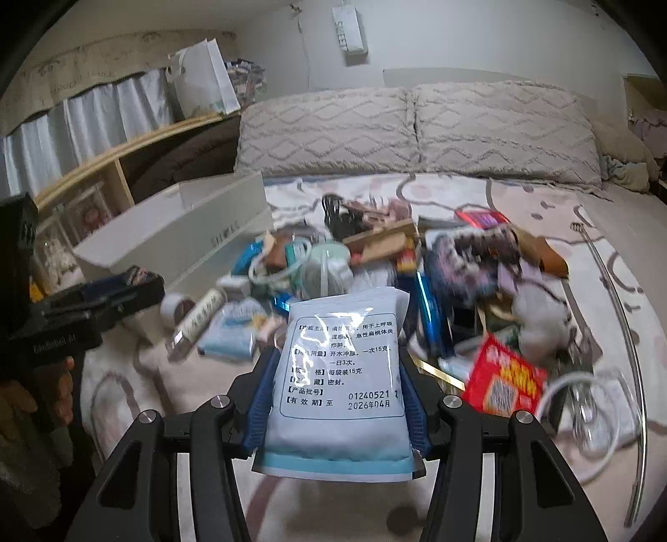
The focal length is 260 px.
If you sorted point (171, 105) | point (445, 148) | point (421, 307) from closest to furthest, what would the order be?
point (421, 307) < point (445, 148) < point (171, 105)

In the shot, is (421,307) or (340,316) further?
(421,307)

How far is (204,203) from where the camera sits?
30.3cm

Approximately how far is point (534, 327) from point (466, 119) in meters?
0.75

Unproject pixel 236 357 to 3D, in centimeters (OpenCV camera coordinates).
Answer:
(-9.5, 6.8, 22.8)

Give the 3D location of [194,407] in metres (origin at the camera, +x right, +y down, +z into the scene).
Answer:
(-0.125, 0.106, 0.185)

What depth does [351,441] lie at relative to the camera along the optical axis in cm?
7.7

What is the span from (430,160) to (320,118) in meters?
0.39

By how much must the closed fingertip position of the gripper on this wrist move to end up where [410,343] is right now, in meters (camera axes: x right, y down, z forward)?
(0.063, 0.012, 0.084)

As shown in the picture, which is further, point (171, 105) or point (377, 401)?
point (171, 105)

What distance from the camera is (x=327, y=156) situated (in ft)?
2.40

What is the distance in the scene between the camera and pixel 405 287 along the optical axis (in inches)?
9.23

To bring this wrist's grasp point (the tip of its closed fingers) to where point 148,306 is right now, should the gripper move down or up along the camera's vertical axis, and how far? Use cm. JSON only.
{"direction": "up", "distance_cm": 2.4}

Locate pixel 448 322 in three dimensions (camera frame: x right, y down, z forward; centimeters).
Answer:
(8.9, 2.8, 18.9)

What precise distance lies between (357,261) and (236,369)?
0.17 meters

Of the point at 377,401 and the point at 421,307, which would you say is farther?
the point at 421,307

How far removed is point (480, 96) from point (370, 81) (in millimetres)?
637

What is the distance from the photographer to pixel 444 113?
0.63 metres

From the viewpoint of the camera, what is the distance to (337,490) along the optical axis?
0.398 feet

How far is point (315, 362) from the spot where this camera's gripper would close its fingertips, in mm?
27

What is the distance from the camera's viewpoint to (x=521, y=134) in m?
0.52

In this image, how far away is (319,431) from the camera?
82mm

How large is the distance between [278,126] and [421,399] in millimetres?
946

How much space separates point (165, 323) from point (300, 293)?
0.570 feet

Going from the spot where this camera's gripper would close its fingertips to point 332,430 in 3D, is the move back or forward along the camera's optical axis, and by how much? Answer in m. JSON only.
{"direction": "back", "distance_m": 0.048}

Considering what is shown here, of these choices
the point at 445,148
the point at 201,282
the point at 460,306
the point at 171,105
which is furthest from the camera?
the point at 171,105

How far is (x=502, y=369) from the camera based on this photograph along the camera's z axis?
14.2cm
